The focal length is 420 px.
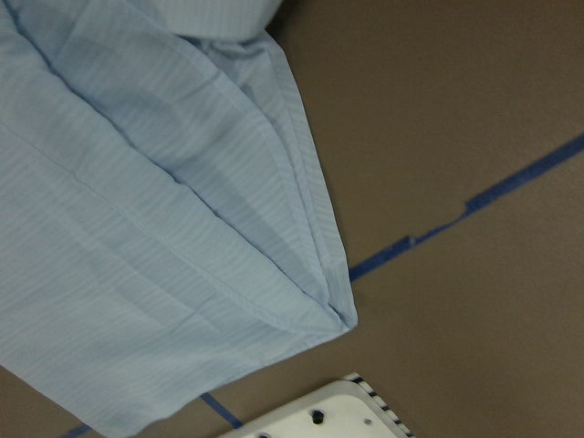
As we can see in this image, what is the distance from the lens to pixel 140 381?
1.167 ft

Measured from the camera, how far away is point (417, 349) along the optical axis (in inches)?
13.08

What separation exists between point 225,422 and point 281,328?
129 mm

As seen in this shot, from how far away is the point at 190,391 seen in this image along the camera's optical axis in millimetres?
359

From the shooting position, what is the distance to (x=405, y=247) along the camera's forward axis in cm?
29.5

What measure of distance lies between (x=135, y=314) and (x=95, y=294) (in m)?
0.034

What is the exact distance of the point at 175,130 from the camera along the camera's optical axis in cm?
26.7

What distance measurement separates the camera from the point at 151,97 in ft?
0.850

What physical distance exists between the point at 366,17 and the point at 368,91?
0.132 ft

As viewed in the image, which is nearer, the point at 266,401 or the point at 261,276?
the point at 261,276

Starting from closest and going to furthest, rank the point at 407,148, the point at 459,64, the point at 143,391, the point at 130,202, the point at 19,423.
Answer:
the point at 459,64 < the point at 407,148 < the point at 130,202 < the point at 143,391 < the point at 19,423

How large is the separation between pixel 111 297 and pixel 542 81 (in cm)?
32.5

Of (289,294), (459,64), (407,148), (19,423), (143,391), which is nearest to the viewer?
(459,64)

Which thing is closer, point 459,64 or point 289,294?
point 459,64

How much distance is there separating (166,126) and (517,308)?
27.7 cm

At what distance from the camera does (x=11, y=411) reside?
0.408 meters

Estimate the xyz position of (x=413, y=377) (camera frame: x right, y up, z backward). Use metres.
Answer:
(0.098, -0.130, -0.343)

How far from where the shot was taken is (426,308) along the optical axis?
31.5 centimetres

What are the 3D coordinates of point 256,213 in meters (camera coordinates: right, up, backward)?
(-0.025, 0.003, -0.287)

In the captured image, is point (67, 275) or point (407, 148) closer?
point (407, 148)

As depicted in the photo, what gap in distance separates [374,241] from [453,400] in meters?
0.164

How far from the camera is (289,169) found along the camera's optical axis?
27.4cm

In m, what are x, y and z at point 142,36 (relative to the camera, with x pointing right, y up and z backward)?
(-0.087, 0.104, -0.243)
